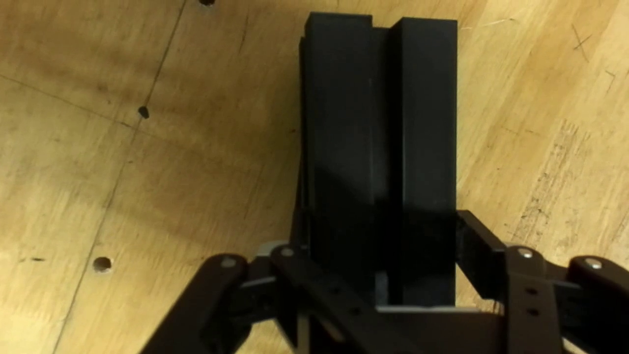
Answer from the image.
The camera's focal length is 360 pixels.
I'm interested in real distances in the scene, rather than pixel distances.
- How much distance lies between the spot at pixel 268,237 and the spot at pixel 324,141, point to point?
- Approximately 9.8 cm
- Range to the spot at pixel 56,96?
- Approximately 19.0 cm
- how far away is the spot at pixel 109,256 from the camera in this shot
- Approximately 20.6 cm
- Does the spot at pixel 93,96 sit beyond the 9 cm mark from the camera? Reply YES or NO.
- YES
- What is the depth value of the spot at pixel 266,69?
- Approximately 20.1 cm
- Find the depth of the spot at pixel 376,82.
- Approximately 14.5 cm
